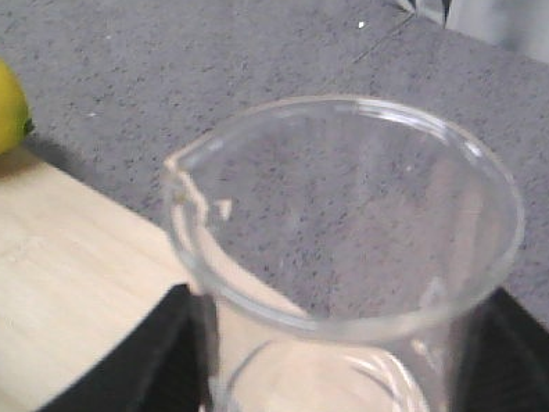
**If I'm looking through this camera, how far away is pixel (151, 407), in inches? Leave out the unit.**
3.4

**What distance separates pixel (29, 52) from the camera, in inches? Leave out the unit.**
18.5

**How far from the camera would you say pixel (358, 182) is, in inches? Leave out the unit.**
4.7

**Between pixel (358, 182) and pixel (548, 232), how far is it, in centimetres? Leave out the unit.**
28.6

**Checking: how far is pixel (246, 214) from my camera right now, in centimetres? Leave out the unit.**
13.0

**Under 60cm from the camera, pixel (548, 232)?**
Yes

